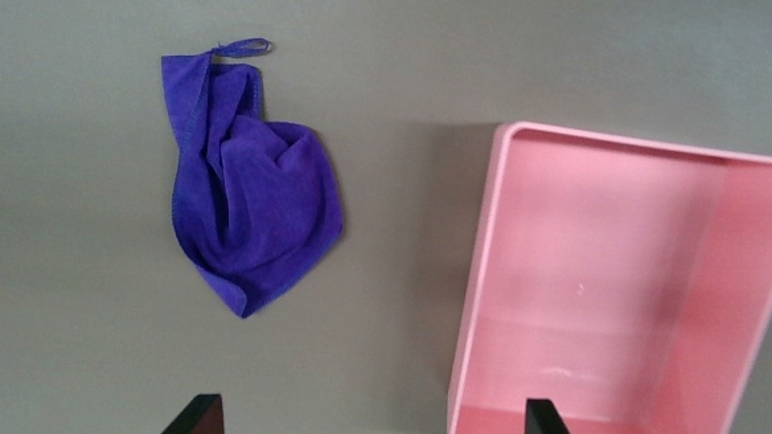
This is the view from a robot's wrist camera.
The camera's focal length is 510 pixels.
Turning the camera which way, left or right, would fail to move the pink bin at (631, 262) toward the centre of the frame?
Left.

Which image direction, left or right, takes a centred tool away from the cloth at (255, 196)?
Right.

